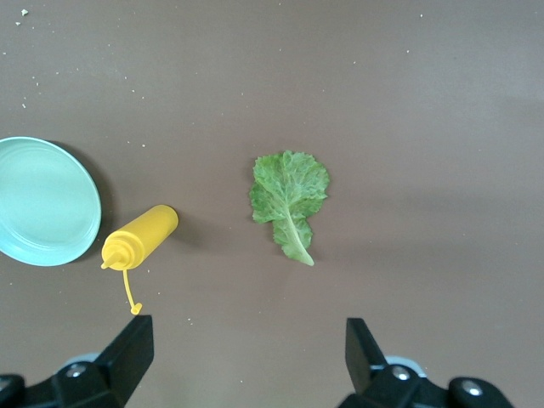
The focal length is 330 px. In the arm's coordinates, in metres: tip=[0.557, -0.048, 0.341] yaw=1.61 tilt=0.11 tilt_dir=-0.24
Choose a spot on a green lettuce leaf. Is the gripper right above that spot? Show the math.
Green lettuce leaf: pixel (287, 195)
Going straight down, the gripper lands at: (271, 196)
Gap right in the picture ≈ 0.024 m
Gap up in the picture ≈ 0.003 m
Picture right, in the arm's axes = (cos(yaw), sin(yaw)) = (cos(1.61), sin(1.61)) = (-0.039, 0.999)
Picture up, in the arm's axes = (-sin(yaw), cos(yaw)) = (-0.999, -0.039)
Move = gap right × picture right + gap up × picture up = 0.024 × (-0.039, 0.999) + 0.003 × (-0.999, -0.039) = (-0.004, 0.024) m
Target = tip + move = (0.557, -0.048) + (-0.004, 0.024) = (0.553, -0.024) m
Length of the move = √((-0.004)² + 0.024²) = 0.024 m
Lined up (within 0.02 m)? 0.024 ≥ 0.02, so no
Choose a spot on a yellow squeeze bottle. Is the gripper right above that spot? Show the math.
Yellow squeeze bottle: pixel (129, 244)
Going straight down, the gripper lands at: (271, 196)
Gap right in the picture ≈ -0.155 m
Gap up in the picture ≈ -0.027 m
Picture right, in the arm's axes = (cos(yaw), sin(yaw)) = (cos(1.61), sin(1.61)) = (-0.039, 0.999)
Picture up, in the arm's axes = (-sin(yaw), cos(yaw)) = (-0.999, -0.039)
Move = gap right × picture right + gap up × picture up = -0.155 × (-0.039, 0.999) + (-0.027) × (-0.999, -0.039) = (0.033, -0.154) m
Target = tip + move = (0.557, -0.048) + (0.033, -0.154) = (0.590, -0.202) m
Length of the move = √(0.033² + (-0.154)²) = 0.157 m
Lined up (within 0.02 m)? 0.157 ≥ 0.02, so no
